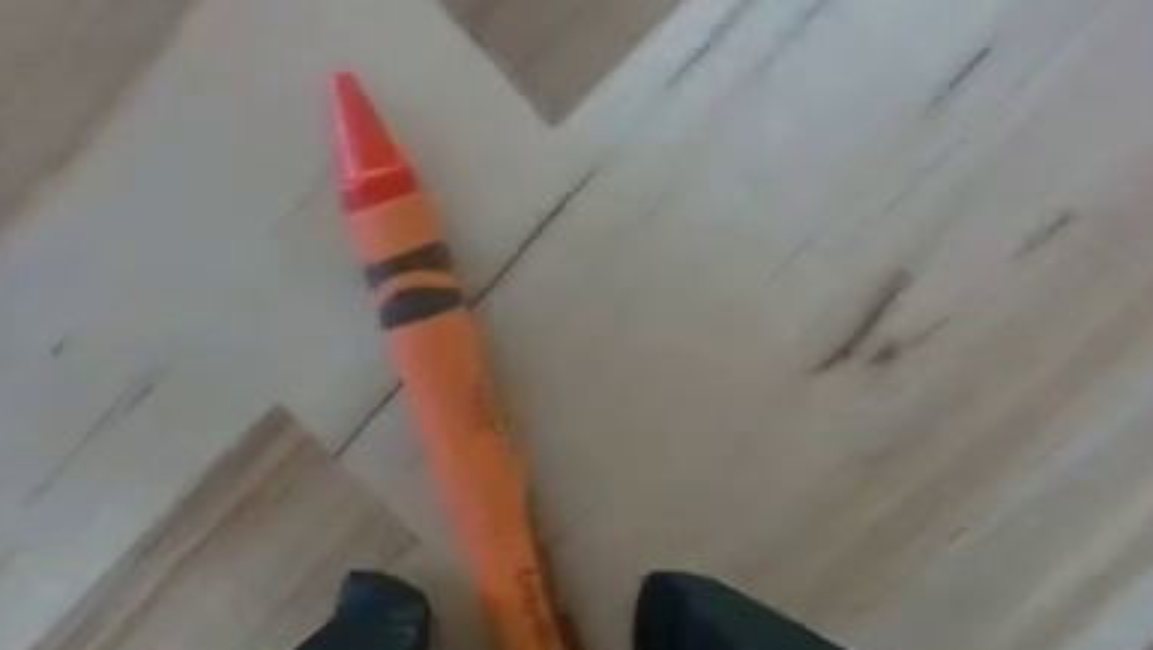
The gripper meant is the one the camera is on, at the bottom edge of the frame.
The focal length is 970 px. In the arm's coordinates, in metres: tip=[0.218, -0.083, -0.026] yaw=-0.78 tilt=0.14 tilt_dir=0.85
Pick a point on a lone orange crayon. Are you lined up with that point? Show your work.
Lone orange crayon: at (477, 474)
Spot straight below the gripper: (566, 620)
Offset right in the picture ≈ -0.011 m
Offset up in the picture ≈ 0.019 m
Picture right, in the arm's axes = (cos(yaw), sin(yaw)) = (cos(-0.78), sin(-0.78)) = (0.711, -0.703)
Picture up, in the arm's axes = (-sin(yaw), cos(yaw)) = (0.703, 0.711)
Move = offset right · picture right + offset up · picture up = -0.011 · (0.711, -0.703) + 0.019 · (0.703, 0.711) = (0.006, 0.021) m
Target = tip + move = (0.218, -0.083) + (0.006, 0.021) = (0.224, -0.062) m
Distance to move = √(0.006² + 0.021²) = 0.022 m
Lined up (within 0.02 m)? 0.022 ≥ 0.02, so no
